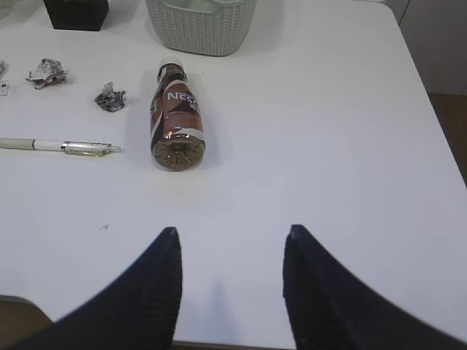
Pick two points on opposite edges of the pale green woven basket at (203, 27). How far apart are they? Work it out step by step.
Real size: about 13.6 cm
Edges: (155, 28), (248, 28)
Apparent size = 248 - 155 = 93 px
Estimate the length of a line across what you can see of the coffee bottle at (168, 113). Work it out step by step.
Real size: about 5.2 cm
Edges: (151, 114), (199, 113)
Apparent size = sqrt((199 - 151)^2 + (114 - 113)^2) = 48 px
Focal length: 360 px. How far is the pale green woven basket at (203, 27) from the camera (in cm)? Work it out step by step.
Depth = focal length * real size / apparent size = 360 * 13.6 / 93 = 52.6 cm
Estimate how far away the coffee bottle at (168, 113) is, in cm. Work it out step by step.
Depth = focal length * real size / apparent size = 360 * 5.2 / 48 = 39.0 cm
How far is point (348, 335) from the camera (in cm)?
6.3
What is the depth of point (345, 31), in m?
0.605
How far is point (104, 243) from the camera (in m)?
0.349
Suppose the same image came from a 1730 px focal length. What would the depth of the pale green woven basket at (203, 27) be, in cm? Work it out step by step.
Depth = focal length * real size / apparent size = 1730 * 13.6 / 93 = 253.0 cm
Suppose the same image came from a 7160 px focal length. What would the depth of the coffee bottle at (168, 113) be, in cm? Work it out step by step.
Depth = focal length * real size / apparent size = 7160 * 5.2 / 48 = 775.7 cm
